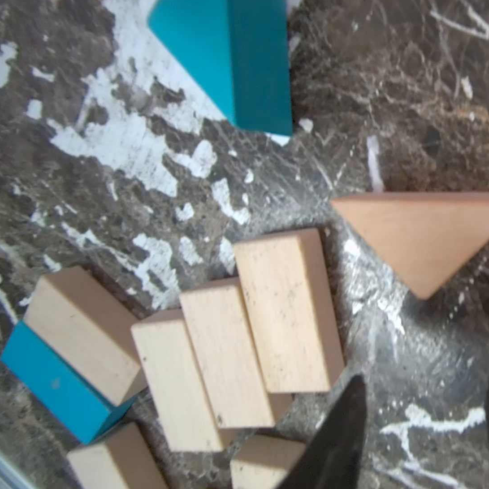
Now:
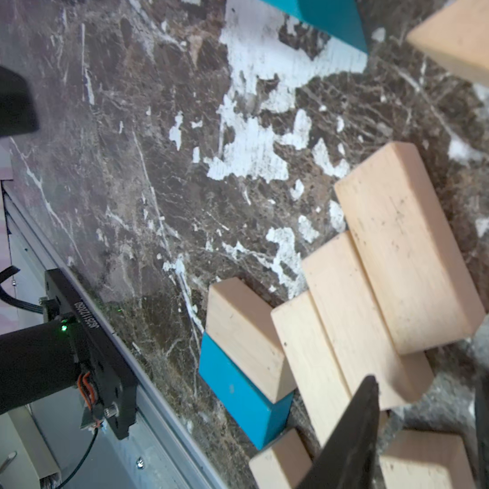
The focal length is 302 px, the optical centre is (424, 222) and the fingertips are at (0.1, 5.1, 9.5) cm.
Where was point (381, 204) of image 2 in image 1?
[277, 280]
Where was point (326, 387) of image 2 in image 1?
[187, 402]
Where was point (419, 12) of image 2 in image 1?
[346, 130]
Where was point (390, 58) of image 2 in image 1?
[312, 149]
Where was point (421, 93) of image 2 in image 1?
[332, 192]
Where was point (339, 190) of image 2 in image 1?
[238, 252]
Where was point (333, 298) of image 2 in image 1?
[211, 335]
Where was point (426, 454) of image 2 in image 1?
[273, 459]
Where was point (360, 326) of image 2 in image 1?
[234, 364]
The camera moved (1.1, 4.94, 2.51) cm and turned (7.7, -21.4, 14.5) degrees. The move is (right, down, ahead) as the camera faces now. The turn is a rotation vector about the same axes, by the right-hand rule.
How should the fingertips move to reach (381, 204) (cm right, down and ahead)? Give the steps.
Same point in image 1: (277, 280)
Lens distortion: small
Corrected for the turn = (277, 280) rotated by (-7.7, 21.4, -14.5) degrees = (418, 336)
Shift in y = 336 - 204 = 132 px
Pixels from centre = 336 - 222 = 114 px
Depth = (focal length * move down - pixels from centre * move ahead) / shift = (302 * 4.94 - 114 * 2.51) / 132 = (1491.88 - 286.14) / 132 = 1205.74 / 132 = 9.1 cm
Right of the camera = (x - centre x) * depth / focal length = (381 - 424) * 9.1 / 302 = -1.3 cm
Down from the camera = (y - centre y) * depth / focal length = (204 - 222) * 9.1 / 302 = -0.5 cm
From the fingertips = (right, down, depth) - fingertips = (-1.3, -0.5, 9.1) - (0.1, 5.1, 9.5) = (-1.4, -5.6, -0.4) cm
Would closing now pinch that exact spot? no
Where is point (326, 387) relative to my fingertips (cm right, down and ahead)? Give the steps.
Same point in image 1: (187, 402)
Lens distortion: small
Corrected for the turn = (187, 402) rotated by (-7.7, 21.4, -14.5) degrees = (369, 463)
Shift in y = 463 - 387 = 76 px
Pixels from centre = 463 - 222 = 241 px
Depth = (focal length * move down - pixels from centre * move ahead) / shift = (302 * 4.94 - 241 * 2.51) / 76 = (1491.88 - 604.91) / 76 = 886.97 / 76 = 11.7 cm
Right of the camera: about -3.8 cm
Down from the camera: about 6.0 cm
From the fingertips = (right, down, depth) - fingertips = (-3.8, 6.0, 11.7) - (0.1, 5.1, 9.5) = (-3.9, 0.9, 2.2) cm
Would closing now pinch that exact spot? maybe
